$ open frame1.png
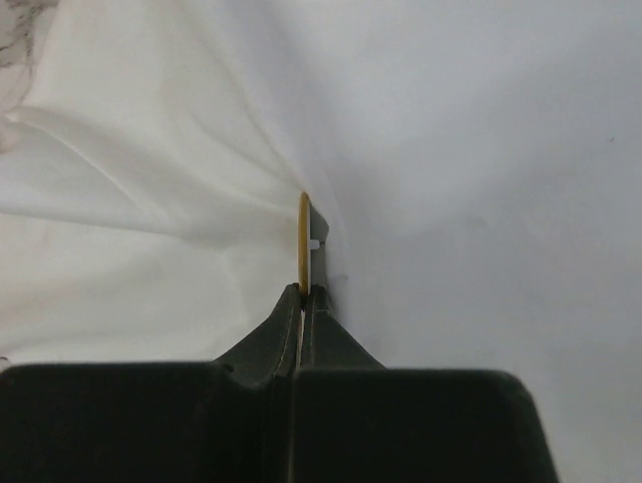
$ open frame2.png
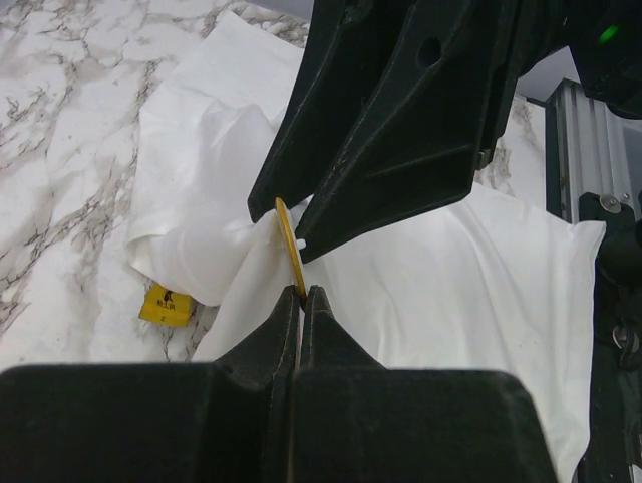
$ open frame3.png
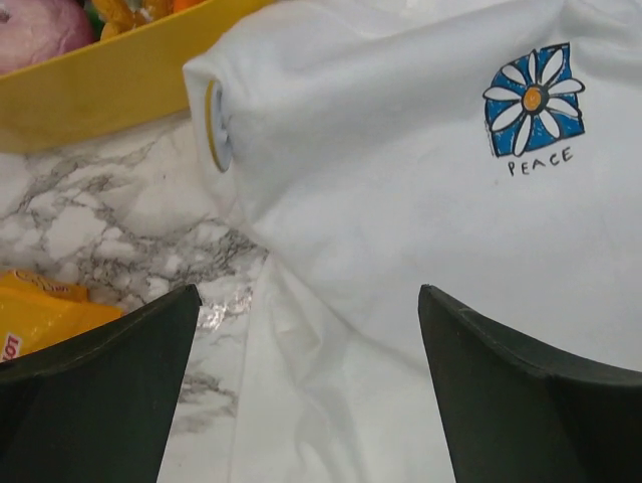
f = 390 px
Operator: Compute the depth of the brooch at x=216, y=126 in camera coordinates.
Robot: about 8.0 in
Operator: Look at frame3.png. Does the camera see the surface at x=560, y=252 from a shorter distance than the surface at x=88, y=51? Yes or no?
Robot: no
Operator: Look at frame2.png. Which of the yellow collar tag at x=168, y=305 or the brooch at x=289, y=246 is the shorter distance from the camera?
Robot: the brooch
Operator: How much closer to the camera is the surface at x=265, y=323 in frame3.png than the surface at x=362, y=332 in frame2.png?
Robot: 2.2 in
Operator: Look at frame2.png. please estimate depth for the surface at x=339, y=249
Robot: about 15.9 in
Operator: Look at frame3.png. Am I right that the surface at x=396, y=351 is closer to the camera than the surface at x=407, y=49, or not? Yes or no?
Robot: no
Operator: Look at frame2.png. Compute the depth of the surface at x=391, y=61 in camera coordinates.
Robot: about 5.1 in
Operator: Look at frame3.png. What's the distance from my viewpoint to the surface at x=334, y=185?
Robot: about 10.8 in
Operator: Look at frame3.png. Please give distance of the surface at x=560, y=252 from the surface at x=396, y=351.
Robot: about 5.6 in
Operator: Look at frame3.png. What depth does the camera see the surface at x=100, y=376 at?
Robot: about 3.4 in
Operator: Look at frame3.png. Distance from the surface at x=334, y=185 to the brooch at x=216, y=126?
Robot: about 3.8 in
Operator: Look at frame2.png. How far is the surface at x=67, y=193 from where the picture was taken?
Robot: about 14.9 in
